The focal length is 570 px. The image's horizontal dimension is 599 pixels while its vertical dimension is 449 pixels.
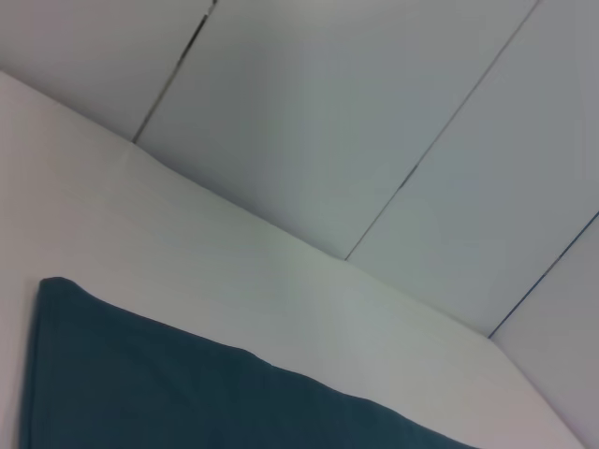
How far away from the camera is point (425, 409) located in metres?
0.649

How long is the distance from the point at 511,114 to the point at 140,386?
0.748m

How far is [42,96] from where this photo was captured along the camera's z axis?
0.752 m

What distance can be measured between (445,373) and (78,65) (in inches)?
25.36

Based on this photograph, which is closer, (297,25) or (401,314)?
(297,25)

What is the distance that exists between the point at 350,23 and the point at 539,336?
660 mm

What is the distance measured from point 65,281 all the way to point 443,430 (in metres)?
0.429

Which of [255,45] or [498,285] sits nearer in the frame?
[255,45]

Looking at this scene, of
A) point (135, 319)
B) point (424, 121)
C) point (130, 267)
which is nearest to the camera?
point (135, 319)

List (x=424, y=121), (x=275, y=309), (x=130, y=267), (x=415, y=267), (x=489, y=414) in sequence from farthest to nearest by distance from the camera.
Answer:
(x=415, y=267) → (x=424, y=121) → (x=489, y=414) → (x=275, y=309) → (x=130, y=267)

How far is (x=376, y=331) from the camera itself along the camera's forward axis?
76.7 cm

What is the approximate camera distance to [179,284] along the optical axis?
543mm

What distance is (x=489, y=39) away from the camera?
2.767ft

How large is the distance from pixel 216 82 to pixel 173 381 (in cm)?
49.2

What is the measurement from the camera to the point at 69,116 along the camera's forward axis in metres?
0.753

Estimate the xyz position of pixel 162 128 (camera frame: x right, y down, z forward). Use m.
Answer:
(-0.184, -0.141, 0.804)

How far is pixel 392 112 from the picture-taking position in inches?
33.89

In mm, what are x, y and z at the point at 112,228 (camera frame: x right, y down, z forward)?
(-176, 0, 559)

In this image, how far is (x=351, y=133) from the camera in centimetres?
86.2

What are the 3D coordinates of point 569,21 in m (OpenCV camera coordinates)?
(0.413, -0.311, 0.861)

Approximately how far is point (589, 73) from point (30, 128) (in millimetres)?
818

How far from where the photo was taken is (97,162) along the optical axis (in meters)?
0.681

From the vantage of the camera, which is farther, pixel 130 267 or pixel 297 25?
pixel 297 25
